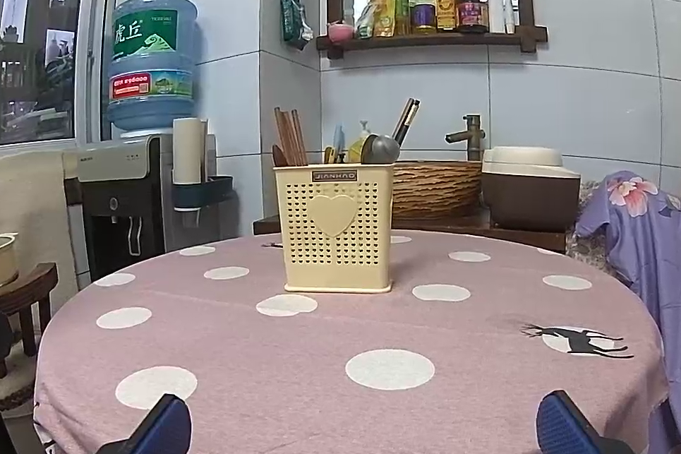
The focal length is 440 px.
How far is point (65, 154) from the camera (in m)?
1.021
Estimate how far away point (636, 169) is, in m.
1.195
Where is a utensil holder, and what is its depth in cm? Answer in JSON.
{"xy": [336, 210], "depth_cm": 51.0}
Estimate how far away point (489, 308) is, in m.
0.475
